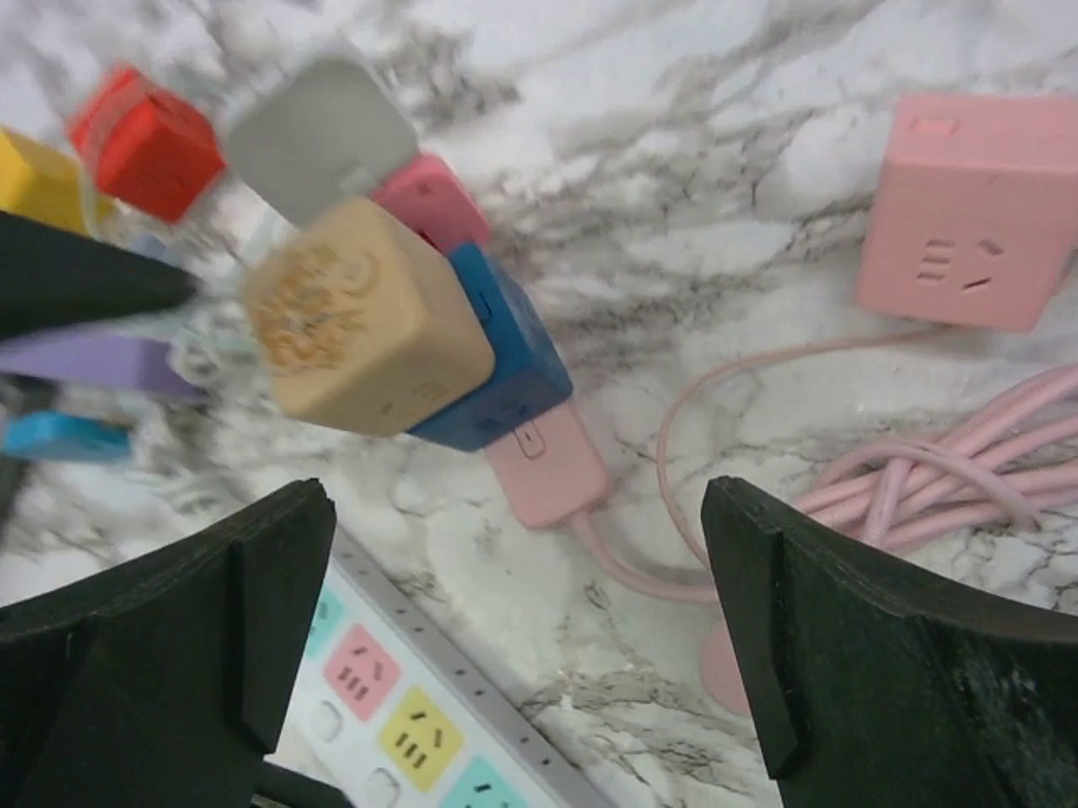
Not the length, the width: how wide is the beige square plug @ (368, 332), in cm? Approx. 7 centimeters.
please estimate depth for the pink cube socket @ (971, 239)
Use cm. Approx. 21 centimeters.
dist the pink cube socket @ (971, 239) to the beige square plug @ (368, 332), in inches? Approx. 8 inches.
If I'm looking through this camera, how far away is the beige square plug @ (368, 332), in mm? Approx. 194 millimeters.
